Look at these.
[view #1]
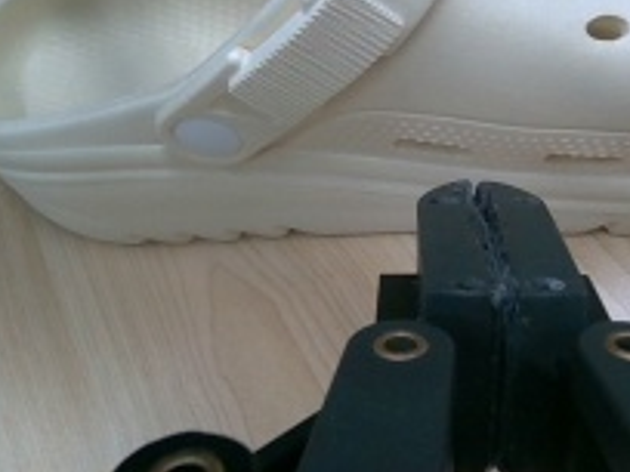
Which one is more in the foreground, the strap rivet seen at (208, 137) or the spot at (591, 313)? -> spot at (591, 313)
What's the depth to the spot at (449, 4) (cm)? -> 13.4
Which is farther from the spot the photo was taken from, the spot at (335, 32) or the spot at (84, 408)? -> spot at (84, 408)
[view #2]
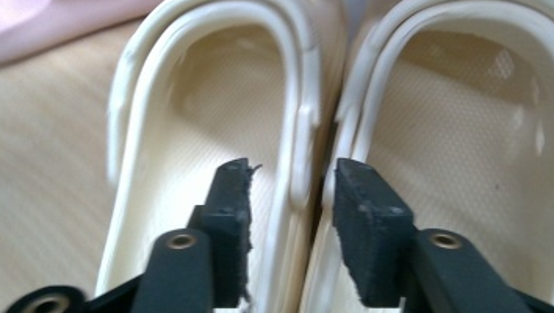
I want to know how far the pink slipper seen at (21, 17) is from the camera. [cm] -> 29.1
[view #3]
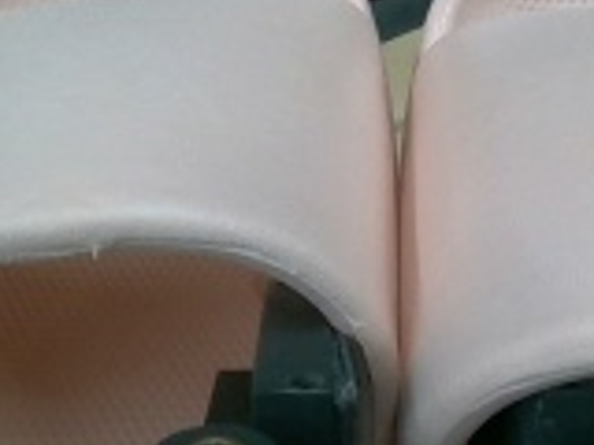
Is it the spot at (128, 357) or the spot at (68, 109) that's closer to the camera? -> spot at (68, 109)
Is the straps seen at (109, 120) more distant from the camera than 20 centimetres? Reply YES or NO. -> NO
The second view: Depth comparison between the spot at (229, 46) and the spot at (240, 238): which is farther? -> spot at (229, 46)
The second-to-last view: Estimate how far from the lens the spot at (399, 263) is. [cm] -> 7.4
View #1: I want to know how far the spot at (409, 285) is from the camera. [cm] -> 9.4
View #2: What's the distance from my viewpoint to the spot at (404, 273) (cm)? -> 7.3
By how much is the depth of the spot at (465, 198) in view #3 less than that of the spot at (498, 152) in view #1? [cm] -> 5.9
